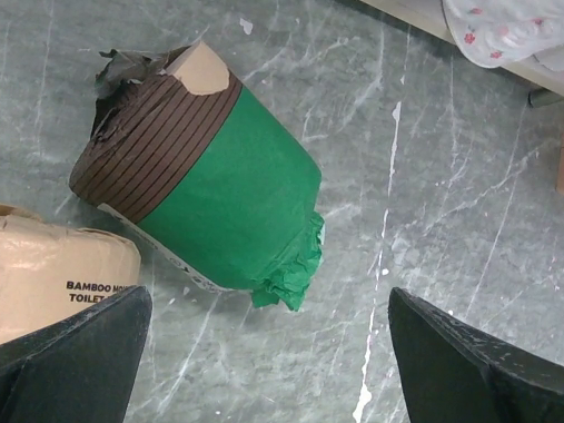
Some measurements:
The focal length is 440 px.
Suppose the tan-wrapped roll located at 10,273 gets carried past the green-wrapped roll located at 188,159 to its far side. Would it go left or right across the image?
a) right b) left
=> a
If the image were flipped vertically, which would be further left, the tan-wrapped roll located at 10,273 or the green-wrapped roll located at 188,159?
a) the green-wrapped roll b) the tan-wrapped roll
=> b
